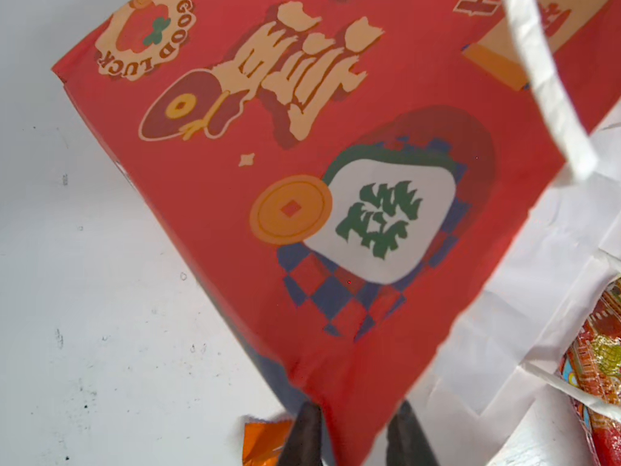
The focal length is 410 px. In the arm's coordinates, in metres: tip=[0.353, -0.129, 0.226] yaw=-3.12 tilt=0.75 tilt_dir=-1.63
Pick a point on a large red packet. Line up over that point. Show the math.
Large red packet: pixel (301, 97)
Where the gripper would land: (349, 422)
Gap right in the image ≈ -0.015 m
Gap up in the image ≈ 0.097 m
Image right, in the arm's axes = (cos(yaw), sin(yaw)) = (cos(-3.12), sin(-3.12)) = (-1.000, -0.022)
Image up, in the arm's axes = (-sin(yaw), cos(yaw)) = (0.022, -1.000)
Move = gap right * image right + gap up * image up = -0.015 * (-1.000, -0.022) + 0.097 * (0.022, -1.000) = (0.017, -0.097) m
New position = tip + move = (0.353, -0.129) + (0.017, -0.097) = (0.370, -0.226) m
Length of the move = sqrt(0.017^2 + (-0.097)^2) = 0.098 m
Already lined up (within 0.02 m)? 0.098 >= 0.02, so no
